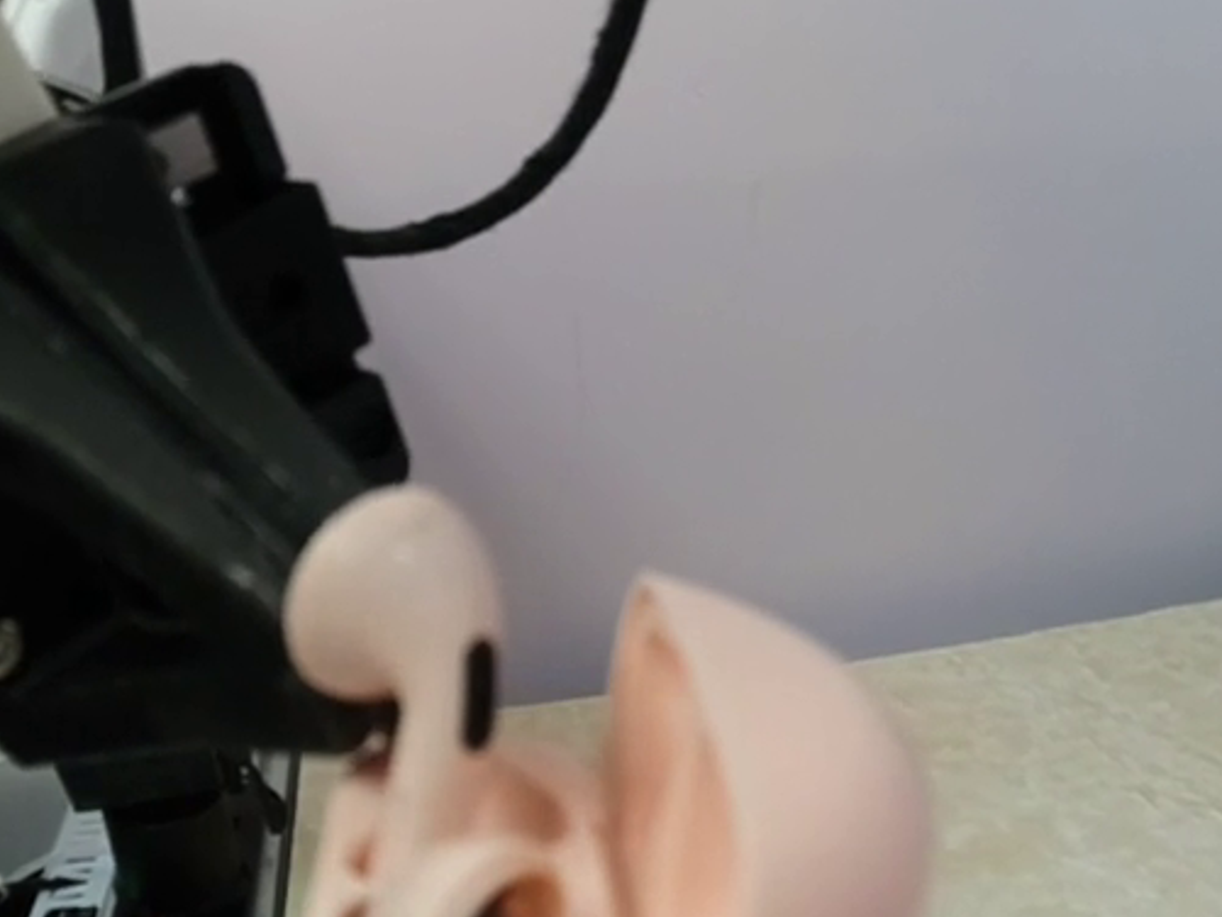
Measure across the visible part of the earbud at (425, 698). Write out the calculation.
Actual size ≈ 2.3 cm
Opposite edges: (351, 506), (465, 802)
Size in pixels = √((465 - 351)² + (802 - 506)²) = 317 px
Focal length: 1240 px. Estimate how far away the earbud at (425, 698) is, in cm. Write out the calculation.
Depth = focal length × actual size / size in pixels = 1240 × 2.3 / 317 = 9.0 cm
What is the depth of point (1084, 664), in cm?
72.7
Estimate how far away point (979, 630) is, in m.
0.834
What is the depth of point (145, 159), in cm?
13.9
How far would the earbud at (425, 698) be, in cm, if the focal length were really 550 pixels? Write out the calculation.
Depth = focal length × actual size / size in pixels = 550 × 2.3 / 317 = 4.0 cm
